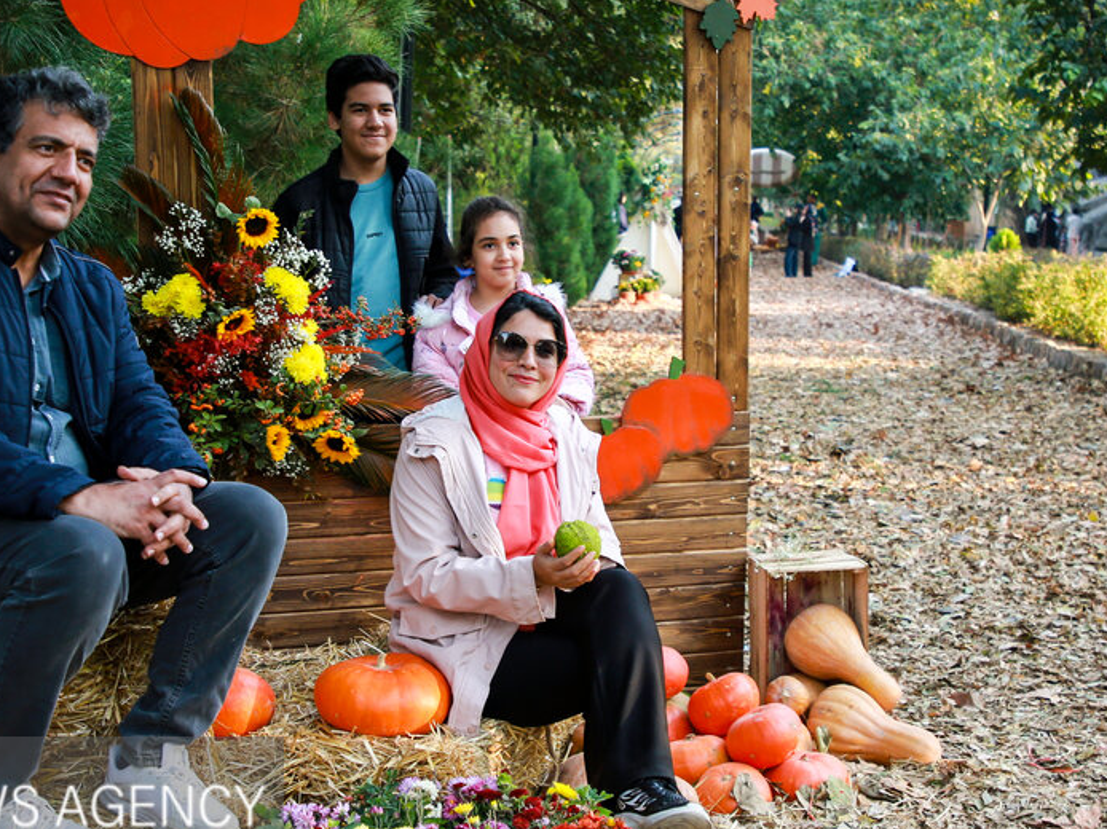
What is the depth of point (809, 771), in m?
3.975
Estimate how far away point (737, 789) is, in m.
3.863
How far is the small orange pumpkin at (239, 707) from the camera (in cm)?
324.2
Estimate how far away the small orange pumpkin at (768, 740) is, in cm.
402.7
